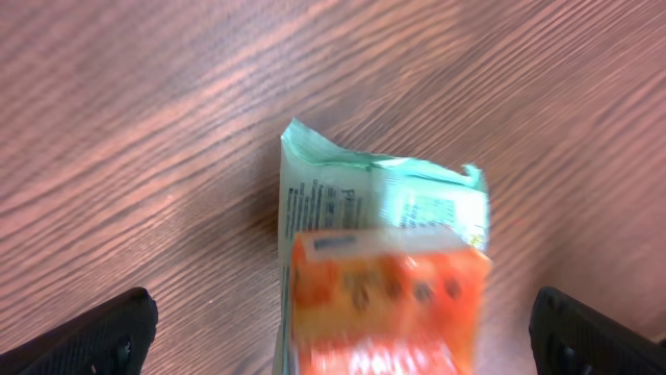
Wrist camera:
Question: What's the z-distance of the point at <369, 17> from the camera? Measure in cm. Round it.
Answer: 21 cm

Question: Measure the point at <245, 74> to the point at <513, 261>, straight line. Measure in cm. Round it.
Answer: 23 cm

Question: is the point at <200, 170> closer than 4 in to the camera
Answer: no

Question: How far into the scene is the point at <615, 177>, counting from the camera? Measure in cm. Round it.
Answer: 25 cm

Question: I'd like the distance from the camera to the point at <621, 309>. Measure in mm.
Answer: 274 mm

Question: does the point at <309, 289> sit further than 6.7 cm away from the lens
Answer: yes

